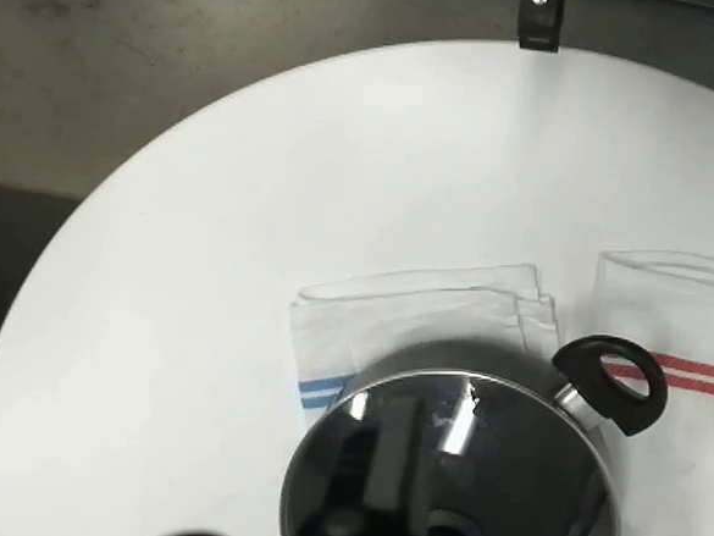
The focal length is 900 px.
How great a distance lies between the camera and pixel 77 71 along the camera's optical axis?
165.6 cm

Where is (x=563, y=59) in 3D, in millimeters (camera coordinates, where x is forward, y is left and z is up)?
(656, -152, 154)

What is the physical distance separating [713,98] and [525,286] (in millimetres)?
200

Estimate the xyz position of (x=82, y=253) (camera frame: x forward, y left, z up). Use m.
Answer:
(0.786, 0.221, 0.010)

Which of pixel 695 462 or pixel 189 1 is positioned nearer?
pixel 695 462

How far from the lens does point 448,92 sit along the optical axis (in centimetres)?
68.1

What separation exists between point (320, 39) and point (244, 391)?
2.987 ft

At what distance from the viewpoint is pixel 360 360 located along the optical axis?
2.451ft

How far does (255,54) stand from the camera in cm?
158.0

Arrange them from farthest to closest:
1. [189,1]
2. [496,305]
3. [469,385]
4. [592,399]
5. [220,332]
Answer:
1. [189,1]
2. [220,332]
3. [496,305]
4. [469,385]
5. [592,399]

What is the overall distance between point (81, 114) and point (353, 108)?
1.09 meters

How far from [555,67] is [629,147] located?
8.0cm

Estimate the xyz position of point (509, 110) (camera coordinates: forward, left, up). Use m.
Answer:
(0.673, -0.115, 0.118)

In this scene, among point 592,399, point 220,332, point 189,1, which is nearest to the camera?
point 592,399

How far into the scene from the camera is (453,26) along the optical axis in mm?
1497

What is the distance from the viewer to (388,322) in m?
0.73

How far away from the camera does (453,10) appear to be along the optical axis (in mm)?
1491

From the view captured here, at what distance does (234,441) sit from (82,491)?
157 mm

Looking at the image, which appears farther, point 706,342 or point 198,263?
point 198,263

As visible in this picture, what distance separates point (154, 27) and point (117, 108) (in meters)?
0.15

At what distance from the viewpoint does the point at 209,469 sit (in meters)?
0.81

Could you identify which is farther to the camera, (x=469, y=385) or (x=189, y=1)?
(x=189, y=1)

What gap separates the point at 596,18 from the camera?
57.15 inches
